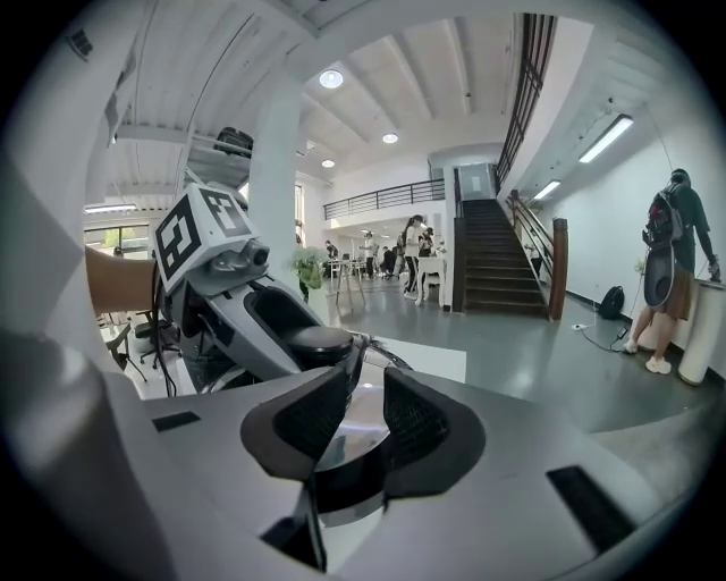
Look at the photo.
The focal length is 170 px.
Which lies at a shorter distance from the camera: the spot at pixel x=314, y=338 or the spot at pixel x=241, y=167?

The spot at pixel x=314, y=338

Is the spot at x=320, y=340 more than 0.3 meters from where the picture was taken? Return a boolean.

False

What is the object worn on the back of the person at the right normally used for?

Carrying belongings

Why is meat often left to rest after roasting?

So it keeps its juices

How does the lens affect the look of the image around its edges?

Fisheye distortion with dark corners

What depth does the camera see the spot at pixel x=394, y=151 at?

5.952 meters

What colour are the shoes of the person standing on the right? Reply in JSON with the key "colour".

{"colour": "white"}

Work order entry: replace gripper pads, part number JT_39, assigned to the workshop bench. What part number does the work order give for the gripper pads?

The part number for the gripper pads is JT_39.

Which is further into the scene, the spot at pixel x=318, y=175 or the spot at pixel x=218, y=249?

The spot at pixel x=318, y=175

